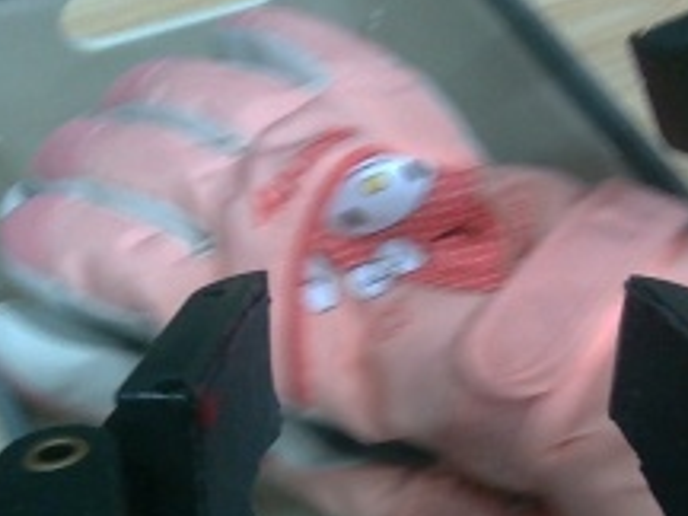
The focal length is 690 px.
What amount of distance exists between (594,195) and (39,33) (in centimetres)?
18.9

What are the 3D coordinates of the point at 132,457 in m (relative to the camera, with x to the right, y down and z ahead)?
(-0.022, 0.021, 0.072)

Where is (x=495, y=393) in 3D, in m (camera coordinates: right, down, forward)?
(0.030, 0.027, 0.135)

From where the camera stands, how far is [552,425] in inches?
4.87

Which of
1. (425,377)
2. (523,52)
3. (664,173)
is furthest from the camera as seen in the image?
(523,52)

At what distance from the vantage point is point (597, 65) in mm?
360

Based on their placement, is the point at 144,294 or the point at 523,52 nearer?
the point at 144,294

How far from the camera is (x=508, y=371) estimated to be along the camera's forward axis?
0.131 m

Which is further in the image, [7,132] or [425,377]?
[7,132]

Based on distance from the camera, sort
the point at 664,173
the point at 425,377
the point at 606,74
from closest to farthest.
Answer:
the point at 425,377
the point at 664,173
the point at 606,74

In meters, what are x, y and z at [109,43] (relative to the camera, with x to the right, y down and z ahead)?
(-0.083, -0.076, 0.257)

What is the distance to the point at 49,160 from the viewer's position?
18.3 centimetres

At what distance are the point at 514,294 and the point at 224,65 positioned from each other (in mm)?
102

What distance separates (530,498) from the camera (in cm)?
14.4

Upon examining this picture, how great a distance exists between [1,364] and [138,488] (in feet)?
0.313

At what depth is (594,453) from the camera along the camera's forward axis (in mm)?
120

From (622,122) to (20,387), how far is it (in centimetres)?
18.6

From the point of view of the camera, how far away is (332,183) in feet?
0.505

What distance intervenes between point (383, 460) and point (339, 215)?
6.1 centimetres

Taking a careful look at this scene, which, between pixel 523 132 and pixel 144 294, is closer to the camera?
pixel 144 294

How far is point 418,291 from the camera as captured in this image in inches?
5.89

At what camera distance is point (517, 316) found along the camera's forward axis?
0.137 m
